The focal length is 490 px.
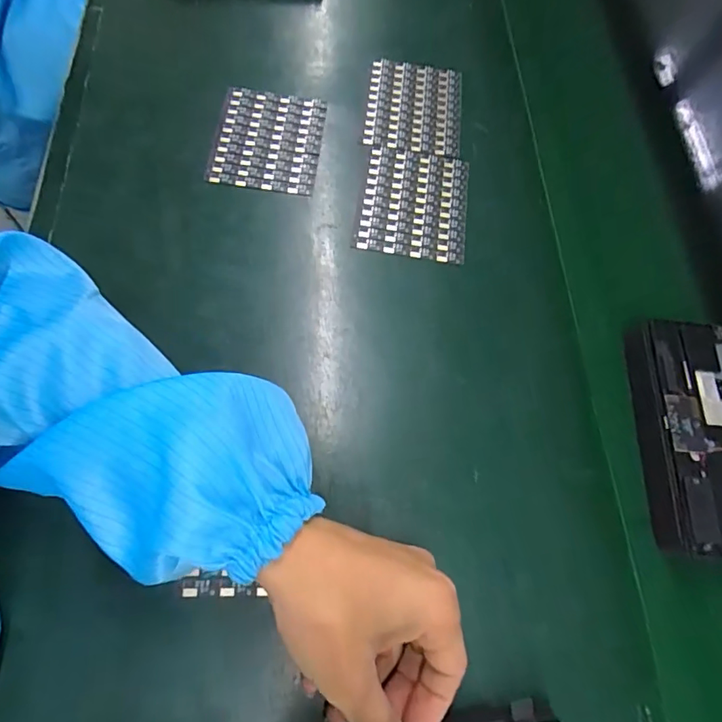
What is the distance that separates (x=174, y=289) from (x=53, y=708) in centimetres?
25.0

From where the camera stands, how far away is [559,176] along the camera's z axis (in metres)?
1.073

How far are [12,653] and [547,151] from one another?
1.123m

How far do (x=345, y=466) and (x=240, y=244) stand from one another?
17.8cm

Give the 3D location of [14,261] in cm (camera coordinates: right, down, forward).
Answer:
(-18.4, -5.3, 25.3)

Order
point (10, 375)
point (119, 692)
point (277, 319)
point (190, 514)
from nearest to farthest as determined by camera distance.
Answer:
point (190, 514) → point (10, 375) → point (119, 692) → point (277, 319)

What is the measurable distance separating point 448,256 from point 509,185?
0.299 ft

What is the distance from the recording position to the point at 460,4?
505mm

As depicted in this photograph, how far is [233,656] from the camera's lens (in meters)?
0.272

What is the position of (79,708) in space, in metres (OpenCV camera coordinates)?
(-0.150, 0.184, 0.261)

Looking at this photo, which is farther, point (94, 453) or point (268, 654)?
point (268, 654)

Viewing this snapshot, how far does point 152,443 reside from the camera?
210mm

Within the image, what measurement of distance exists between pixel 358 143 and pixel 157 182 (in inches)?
6.41

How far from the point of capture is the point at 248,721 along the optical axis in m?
0.264

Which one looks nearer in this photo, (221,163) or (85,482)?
(85,482)

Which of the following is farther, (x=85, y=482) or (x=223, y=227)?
(x=223, y=227)

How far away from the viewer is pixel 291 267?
1.161ft

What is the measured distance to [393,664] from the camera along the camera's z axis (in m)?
0.259

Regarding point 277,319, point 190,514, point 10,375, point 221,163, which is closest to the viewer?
point 190,514

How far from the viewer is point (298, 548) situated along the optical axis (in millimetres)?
216

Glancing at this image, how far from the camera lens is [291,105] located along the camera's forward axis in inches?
16.16

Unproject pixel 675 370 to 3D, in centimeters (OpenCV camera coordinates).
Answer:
(20.9, 0.6, 33.4)

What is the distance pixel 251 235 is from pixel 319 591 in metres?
0.251
